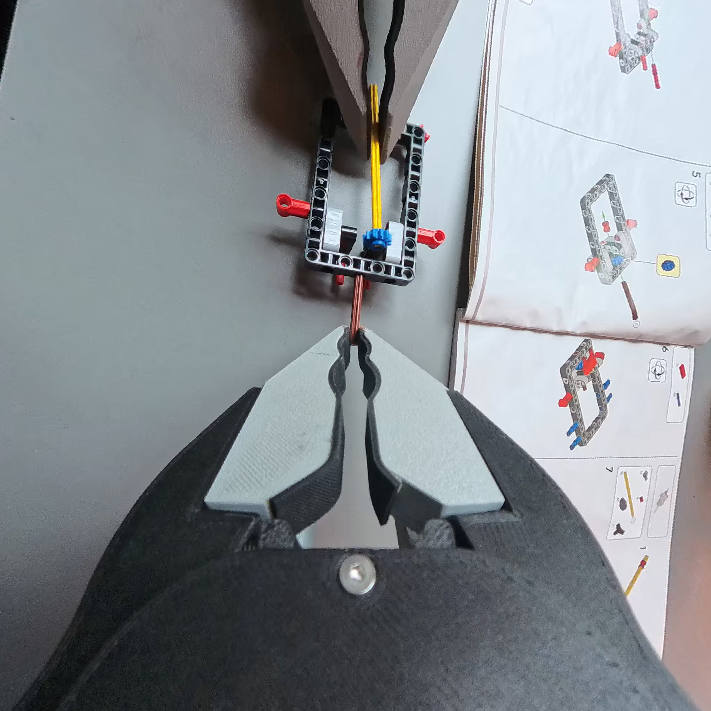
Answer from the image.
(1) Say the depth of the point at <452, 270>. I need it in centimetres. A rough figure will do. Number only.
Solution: 19
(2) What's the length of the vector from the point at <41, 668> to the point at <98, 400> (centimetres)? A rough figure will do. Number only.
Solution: 14
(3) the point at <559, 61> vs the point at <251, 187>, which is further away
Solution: point at <559, 61>
